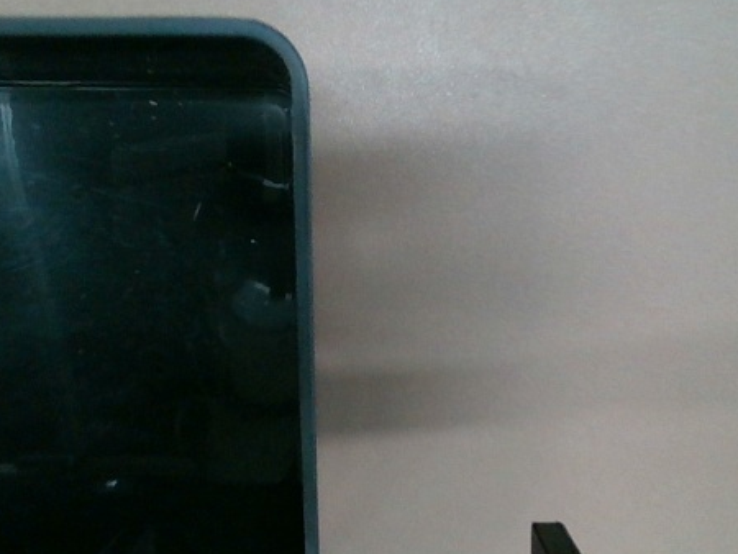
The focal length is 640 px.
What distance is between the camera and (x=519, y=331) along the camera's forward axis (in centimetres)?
25.6

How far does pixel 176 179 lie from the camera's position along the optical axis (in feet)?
0.80

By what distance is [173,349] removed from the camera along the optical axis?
0.26 m

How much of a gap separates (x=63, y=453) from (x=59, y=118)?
0.14m

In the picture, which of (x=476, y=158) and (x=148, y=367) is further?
(x=148, y=367)

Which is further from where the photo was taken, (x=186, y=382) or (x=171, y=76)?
(x=186, y=382)

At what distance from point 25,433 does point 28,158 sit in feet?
0.38

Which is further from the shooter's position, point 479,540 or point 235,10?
point 479,540

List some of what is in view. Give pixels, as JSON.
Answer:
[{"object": "box", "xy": [299, 284]}]

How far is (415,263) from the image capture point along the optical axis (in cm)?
24.8

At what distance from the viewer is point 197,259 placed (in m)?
0.25

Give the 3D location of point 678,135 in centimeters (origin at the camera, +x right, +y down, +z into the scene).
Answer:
(11.6, -5.3, 23.6)

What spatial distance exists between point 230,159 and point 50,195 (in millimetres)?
71

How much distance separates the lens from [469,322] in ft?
0.84

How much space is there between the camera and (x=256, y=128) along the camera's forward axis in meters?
0.24

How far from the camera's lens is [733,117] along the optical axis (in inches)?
9.20

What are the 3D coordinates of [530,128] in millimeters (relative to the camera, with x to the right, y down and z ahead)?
(60, -55, 235)

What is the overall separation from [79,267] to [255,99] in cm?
9.6
